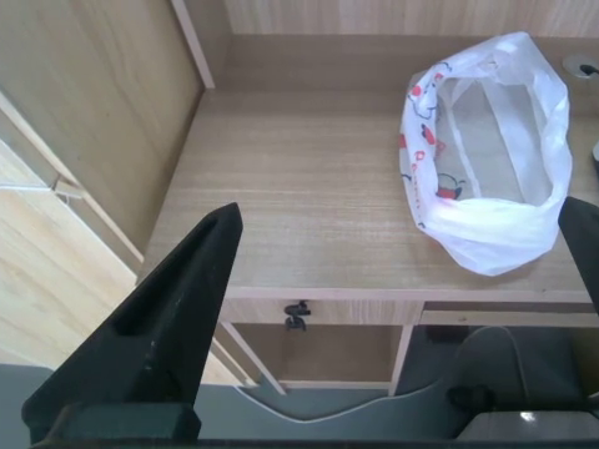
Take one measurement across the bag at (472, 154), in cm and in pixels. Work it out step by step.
True size ~ 19.0 cm
Opposite edges: (399, 158), (569, 151)
Size in the image = sqrt((569 - 399)**2 + (158 - 151)**2) = 170 px
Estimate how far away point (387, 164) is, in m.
0.525
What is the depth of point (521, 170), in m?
0.510
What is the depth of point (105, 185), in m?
0.423
